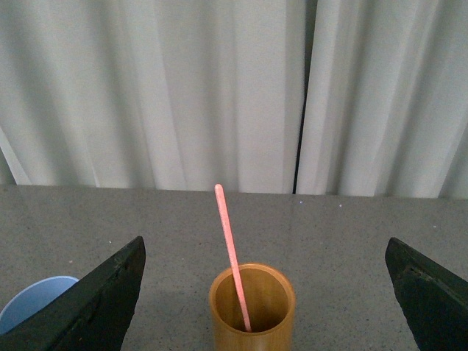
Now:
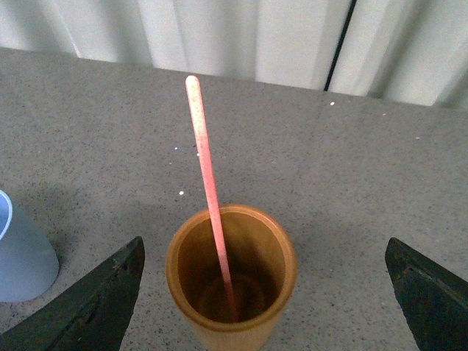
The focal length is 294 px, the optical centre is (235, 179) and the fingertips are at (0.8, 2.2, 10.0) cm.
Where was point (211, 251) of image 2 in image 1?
[233, 306]
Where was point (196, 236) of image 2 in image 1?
[223, 289]
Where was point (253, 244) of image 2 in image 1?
[262, 296]
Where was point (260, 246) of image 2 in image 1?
[267, 296]
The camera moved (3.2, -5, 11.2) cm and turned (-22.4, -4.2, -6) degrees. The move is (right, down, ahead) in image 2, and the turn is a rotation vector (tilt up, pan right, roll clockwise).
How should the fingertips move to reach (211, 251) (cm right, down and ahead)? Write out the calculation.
Same point in image 1: (233, 306)
Lens distortion: small
With the camera's turn undone = (233, 306) rotated by (22.4, 4.2, 6) degrees = (248, 184)
Parallax in y = 184 - 251 = -67 px
Pixels from centre = 184 - 179 = 5 px
Depth = (focal length * move down - pixels from centre * move ahead) / parallax = (294 * (-5) - 5 * 11.2) / (-67) = (-1470 - 56) / (-67) = -1526 / (-67) = 22.8 cm
Right of the camera = (x - centre x) * depth / focal length = (211 - 235) * 22.8 / 294 = -1.9 cm
Down from the camera = (y - centre y) * depth / focal length = (251 - 179) * 22.8 / 294 = 5.6 cm
From the fingertips = (right, down, depth) - fingertips = (-1.9, 5.6, 22.8) - (0.8, 2.2, 10.0) = (-2.7, 3.4, 12.8) cm
Between the fingers? no
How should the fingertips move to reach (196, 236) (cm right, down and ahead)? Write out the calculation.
Same point in image 1: (223, 289)
Lens distortion: small
With the camera's turn undone = (223, 289) rotated by (22.4, 4.2, 6) degrees = (240, 169)
Parallax in y = 169 - 236 = -67 px
Pixels from centre = 169 - 179 = -10 px
Depth = (focal length * move down - pixels from centre * move ahead) / parallax = (294 * (-5) - (-10) * 11.2) / (-67) = (-1470 - (-112)) / (-67) = -1358 / (-67) = 20.3 cm
Right of the camera = (x - centre x) * depth / focal length = (196 - 235) * 20.3 / 294 = -2.7 cm
Down from the camera = (y - centre y) * depth / focal length = (236 - 179) * 20.3 / 294 = 3.9 cm
From the fingertips = (right, down, depth) - fingertips = (-2.7, 3.9, 20.3) - (0.8, 2.2, 10.0) = (-3.5, 1.7, 10.3) cm
Between the fingers? no
